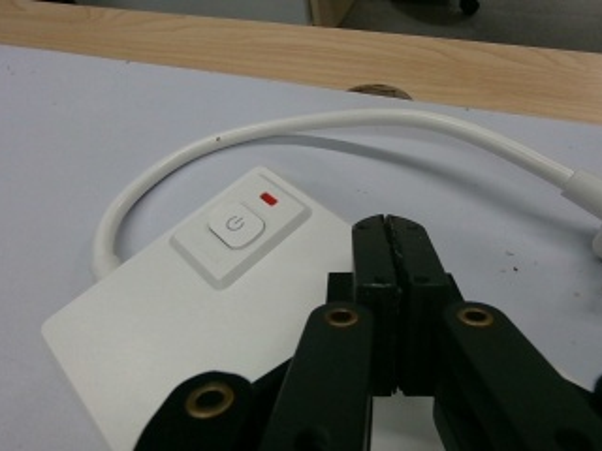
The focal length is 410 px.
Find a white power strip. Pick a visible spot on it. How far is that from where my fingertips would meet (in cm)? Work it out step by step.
Where the fingertips would meet: at (381, 249), depth ~ 11.2 cm
White power strip: at (202, 307), depth ~ 11.5 cm
Ahead = object depth - fingertip depth = 11.5 - 11.2 = 0.3 cm
Right of the fingertips ~ -5.0 cm
Down from the fingertips ~ 1.7 cm
Distance = sqrt(ahead**2 + right**2 + down**2) = sqrt(0.3**2 + (-5.0)**2 + 1.7**2) = 5.3 cm
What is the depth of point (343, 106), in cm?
20.5
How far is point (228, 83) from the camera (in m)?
0.225
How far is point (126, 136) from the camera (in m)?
0.204
